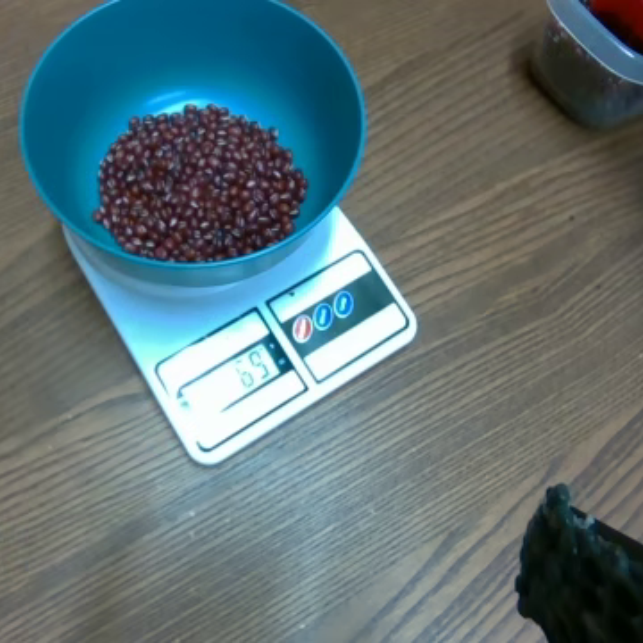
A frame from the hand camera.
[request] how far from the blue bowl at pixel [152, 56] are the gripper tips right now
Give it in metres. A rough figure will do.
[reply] 0.31 metres
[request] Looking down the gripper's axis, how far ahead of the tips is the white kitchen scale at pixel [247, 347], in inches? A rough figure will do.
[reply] 9 inches
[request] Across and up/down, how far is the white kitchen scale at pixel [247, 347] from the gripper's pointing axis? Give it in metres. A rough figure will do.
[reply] 0.01 metres left; 0.08 metres down
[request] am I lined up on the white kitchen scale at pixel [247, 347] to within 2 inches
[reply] no
